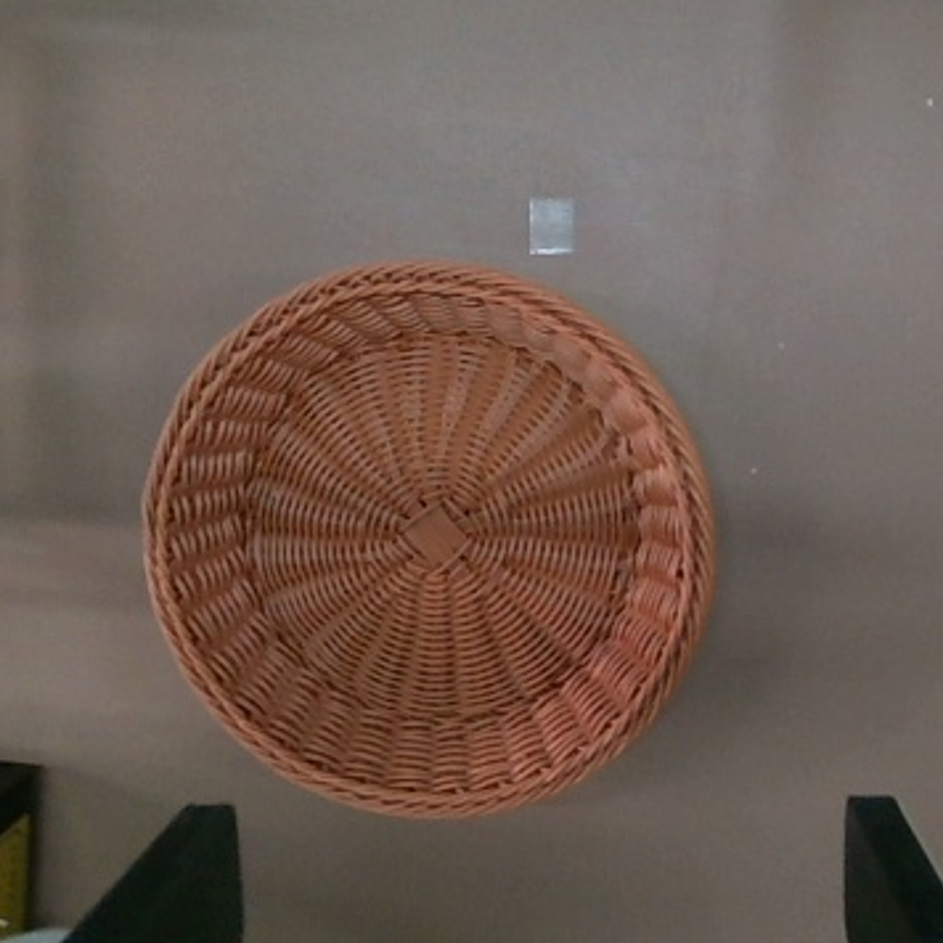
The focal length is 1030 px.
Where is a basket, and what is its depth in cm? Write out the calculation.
Pixel: (430, 517)
Edge pixels: (147, 539), (713, 539)
Apparent size = 713 - 147 = 566 px
Real size ≈ 29.2 cm
Depth = focal length × real size / apparent size = 1030 × 29.2 / 566 = 53.1 cm
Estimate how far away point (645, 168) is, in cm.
56.2
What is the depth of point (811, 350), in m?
0.572
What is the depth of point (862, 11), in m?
0.553
